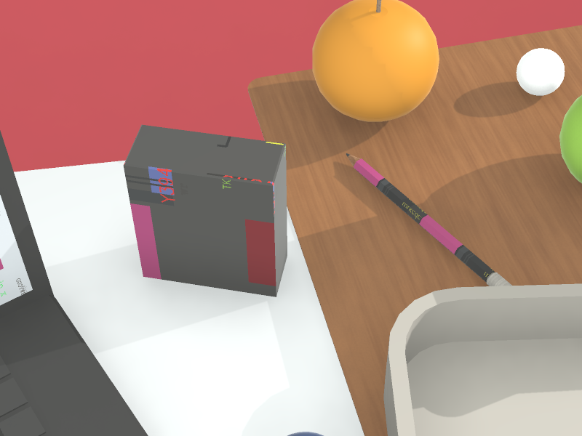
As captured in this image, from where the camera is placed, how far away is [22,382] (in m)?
0.472

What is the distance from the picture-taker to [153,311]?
0.515m

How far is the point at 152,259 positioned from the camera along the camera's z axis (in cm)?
51.7

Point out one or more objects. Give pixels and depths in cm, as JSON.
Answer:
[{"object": "pencil", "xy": [428, 224], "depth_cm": 54.3}]

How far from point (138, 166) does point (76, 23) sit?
488mm

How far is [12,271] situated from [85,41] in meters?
0.487

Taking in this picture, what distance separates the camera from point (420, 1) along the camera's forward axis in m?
0.952

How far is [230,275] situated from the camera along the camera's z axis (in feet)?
1.685

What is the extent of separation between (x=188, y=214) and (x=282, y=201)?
0.046m

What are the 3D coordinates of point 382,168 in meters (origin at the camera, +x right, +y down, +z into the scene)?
(0.052, -0.028, 0.582)

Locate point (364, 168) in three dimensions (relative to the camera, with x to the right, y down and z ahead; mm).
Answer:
(41, -28, 572)

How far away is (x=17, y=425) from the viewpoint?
0.455 m

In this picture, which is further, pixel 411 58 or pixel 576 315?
pixel 411 58

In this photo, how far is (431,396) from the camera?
0.475 m

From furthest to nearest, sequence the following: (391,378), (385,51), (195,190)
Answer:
1. (385,51)
2. (195,190)
3. (391,378)

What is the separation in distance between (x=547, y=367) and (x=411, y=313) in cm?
7.5

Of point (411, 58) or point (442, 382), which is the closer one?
point (442, 382)

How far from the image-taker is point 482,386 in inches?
18.82
